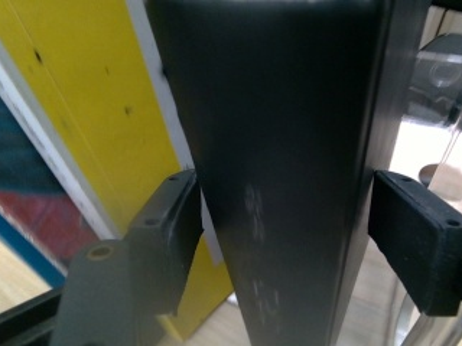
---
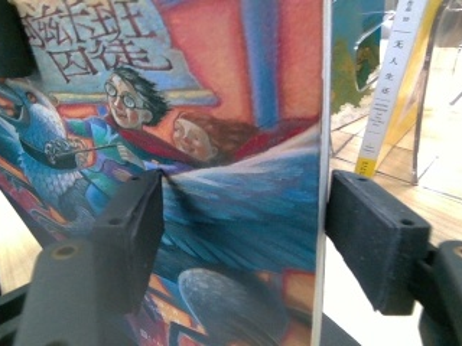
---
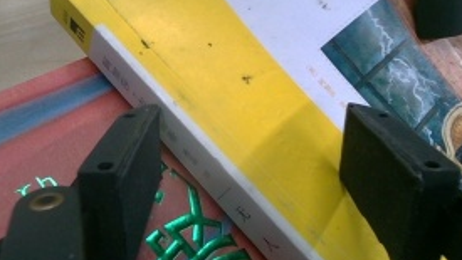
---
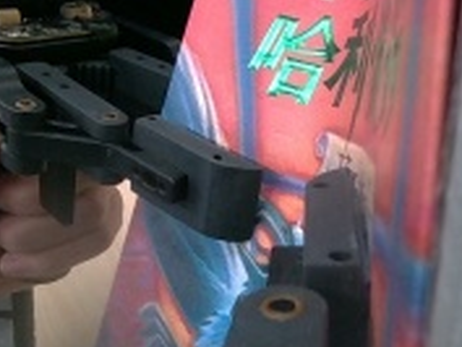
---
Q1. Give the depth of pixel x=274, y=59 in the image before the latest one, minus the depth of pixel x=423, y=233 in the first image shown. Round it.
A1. 5 centimeters.

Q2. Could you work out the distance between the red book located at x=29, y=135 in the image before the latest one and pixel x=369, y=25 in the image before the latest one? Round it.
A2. ~12 centimeters.

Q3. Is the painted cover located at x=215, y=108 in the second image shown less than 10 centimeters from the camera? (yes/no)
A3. Yes.

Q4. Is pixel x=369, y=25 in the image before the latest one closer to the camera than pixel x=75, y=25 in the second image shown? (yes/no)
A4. No.

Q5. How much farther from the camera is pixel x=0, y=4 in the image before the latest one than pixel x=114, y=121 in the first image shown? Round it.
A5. 7 centimeters.

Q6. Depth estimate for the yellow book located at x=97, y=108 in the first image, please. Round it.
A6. ~10 centimeters.

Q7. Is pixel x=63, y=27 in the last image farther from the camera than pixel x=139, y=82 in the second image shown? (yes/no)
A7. Yes.

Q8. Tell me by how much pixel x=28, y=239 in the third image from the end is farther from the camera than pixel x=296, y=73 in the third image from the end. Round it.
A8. ~29 centimeters.

